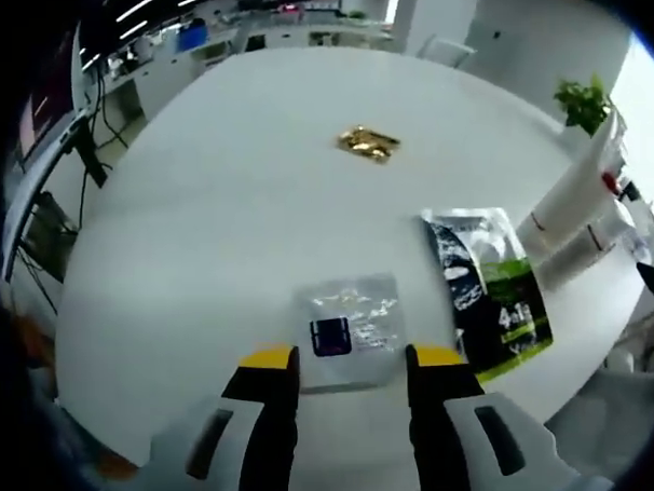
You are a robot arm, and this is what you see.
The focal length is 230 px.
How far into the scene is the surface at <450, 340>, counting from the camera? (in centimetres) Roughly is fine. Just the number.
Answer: 14
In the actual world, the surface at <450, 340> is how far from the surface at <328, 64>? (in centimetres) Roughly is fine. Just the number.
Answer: 67
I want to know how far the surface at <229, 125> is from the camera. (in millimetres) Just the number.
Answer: 280
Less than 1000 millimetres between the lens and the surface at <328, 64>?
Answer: Yes
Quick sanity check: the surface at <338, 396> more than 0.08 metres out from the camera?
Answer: Yes
